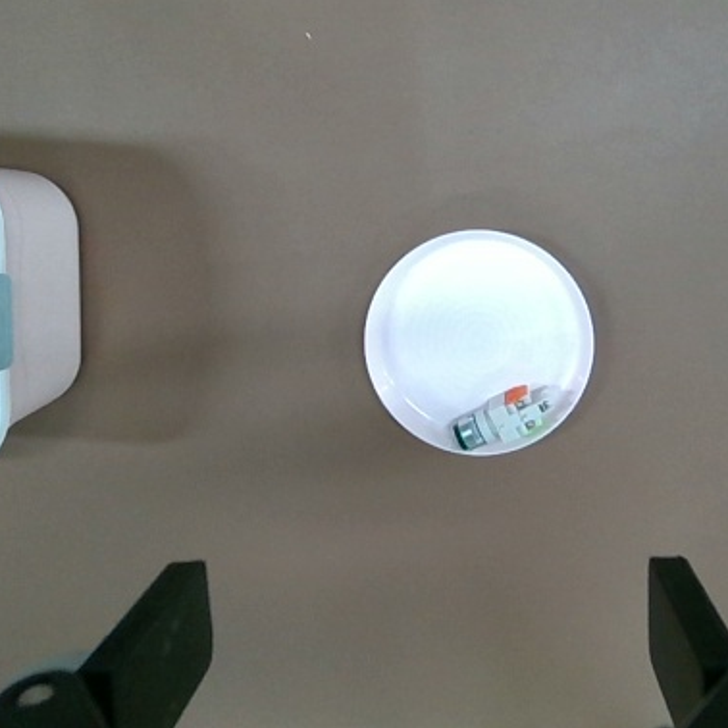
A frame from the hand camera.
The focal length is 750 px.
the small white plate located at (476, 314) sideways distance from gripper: right: 1.3 centimeters
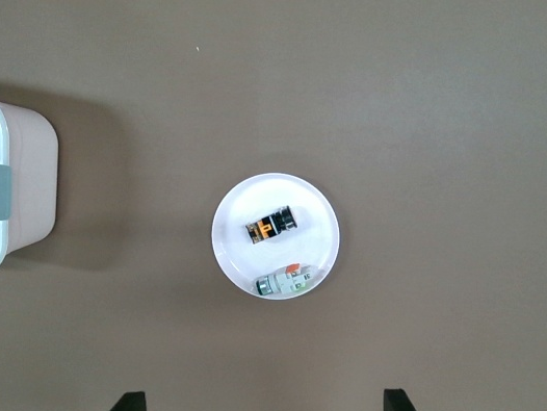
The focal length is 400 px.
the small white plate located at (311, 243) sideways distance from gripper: right: 4.3 centimeters
